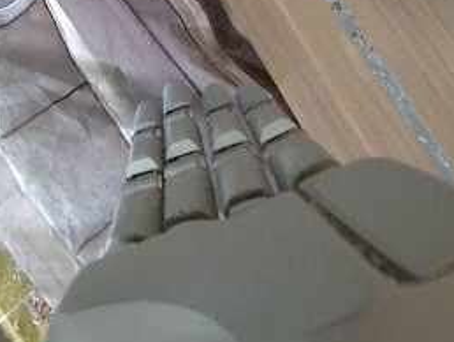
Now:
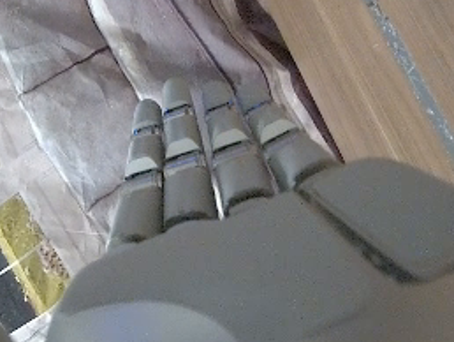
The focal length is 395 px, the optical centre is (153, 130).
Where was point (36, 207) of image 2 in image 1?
[21, 255]
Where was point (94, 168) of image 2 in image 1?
[80, 208]
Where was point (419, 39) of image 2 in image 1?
[407, 70]
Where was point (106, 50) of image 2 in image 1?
[85, 86]
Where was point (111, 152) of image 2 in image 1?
[97, 190]
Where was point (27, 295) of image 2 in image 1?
out of view
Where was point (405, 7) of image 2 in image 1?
[391, 39]
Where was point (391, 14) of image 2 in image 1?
[376, 45]
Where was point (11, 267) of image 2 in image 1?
out of view
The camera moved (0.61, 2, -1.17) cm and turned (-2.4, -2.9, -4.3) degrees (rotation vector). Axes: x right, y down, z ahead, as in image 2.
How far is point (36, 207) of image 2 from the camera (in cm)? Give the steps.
Same point in image 1: (21, 255)
Lens distortion: small, but non-square pixels can throw off triangulation
Depth ≈ 54.7 cm
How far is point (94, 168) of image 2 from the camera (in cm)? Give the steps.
Same point in image 1: (80, 208)
Lens distortion: small, but non-square pixels can throw off triangulation
Depth ≈ 56.2 cm
